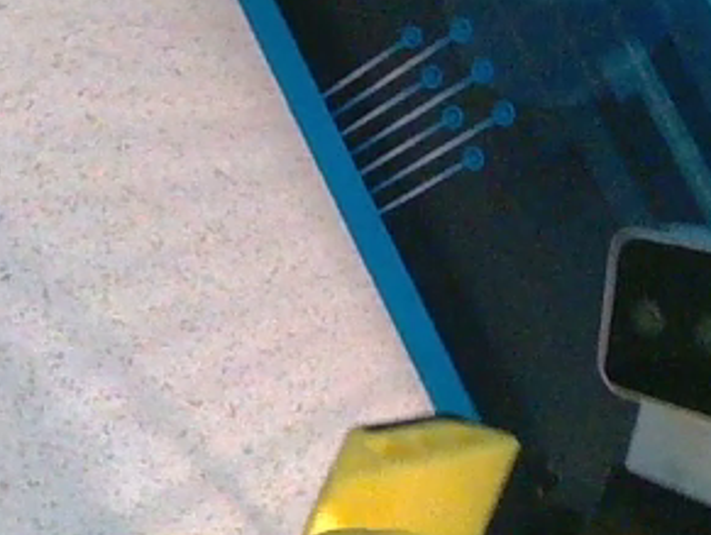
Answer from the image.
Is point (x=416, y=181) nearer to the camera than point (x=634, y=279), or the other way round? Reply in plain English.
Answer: The nearer one is point (x=634, y=279).
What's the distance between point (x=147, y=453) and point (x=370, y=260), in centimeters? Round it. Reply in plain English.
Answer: That's roughly 30 cm.
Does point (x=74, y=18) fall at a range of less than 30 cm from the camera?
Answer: no
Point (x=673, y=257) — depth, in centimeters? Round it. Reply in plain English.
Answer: Maybe 23 cm.
